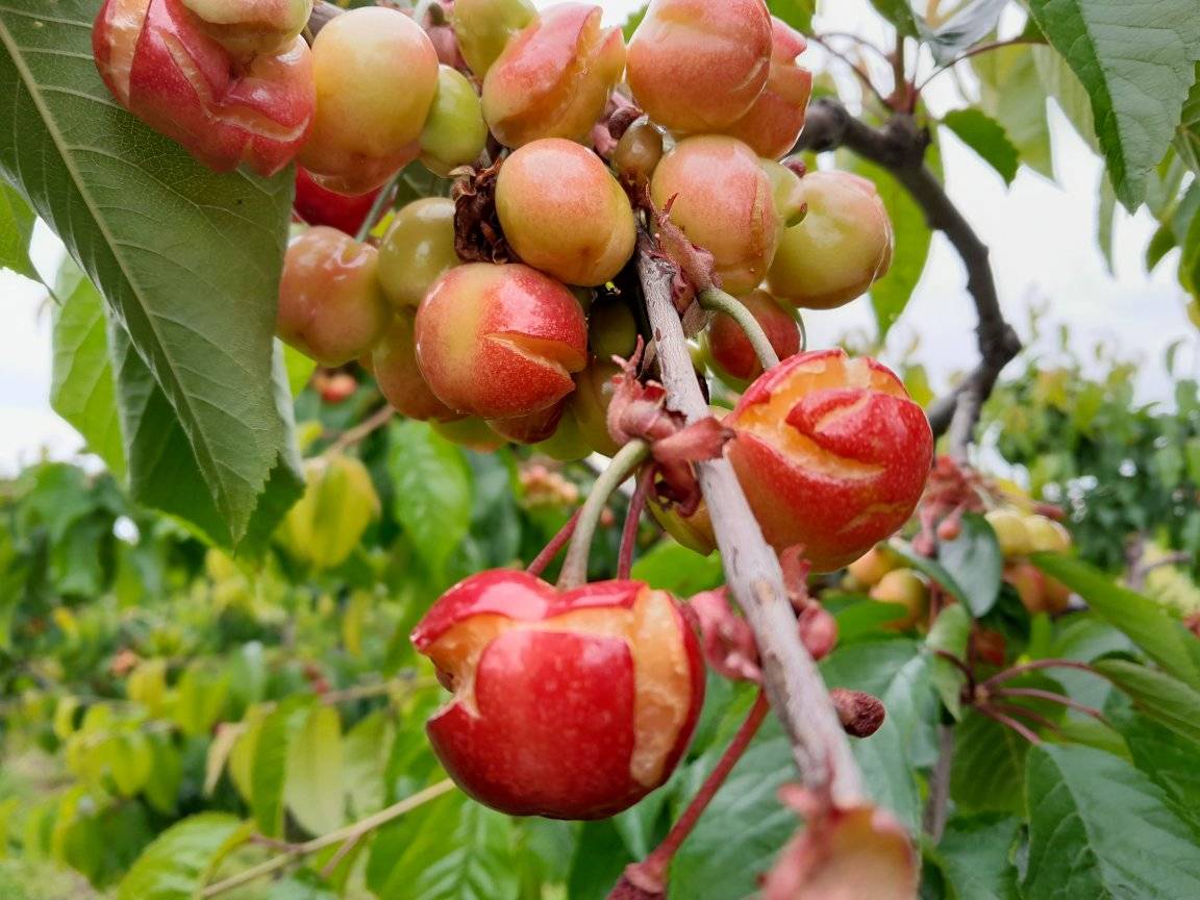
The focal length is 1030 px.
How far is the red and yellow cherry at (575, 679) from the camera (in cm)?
7.8
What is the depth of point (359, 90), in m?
0.120
